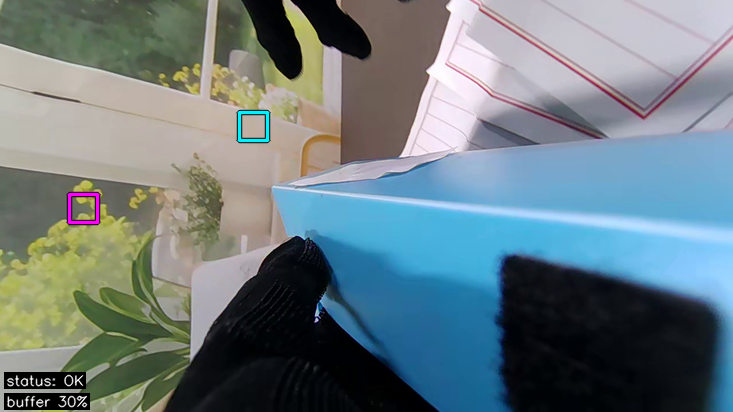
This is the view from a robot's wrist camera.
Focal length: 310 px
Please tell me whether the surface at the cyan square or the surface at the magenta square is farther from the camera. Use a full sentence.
Seen from the camera, of the surface at the cyan square and the surface at the magenta square the further one is the surface at the cyan square.
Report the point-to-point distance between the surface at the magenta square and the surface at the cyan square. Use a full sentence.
The real-world distance between the surface at the magenta square and the surface at the cyan square is approximately 22.2 cm.
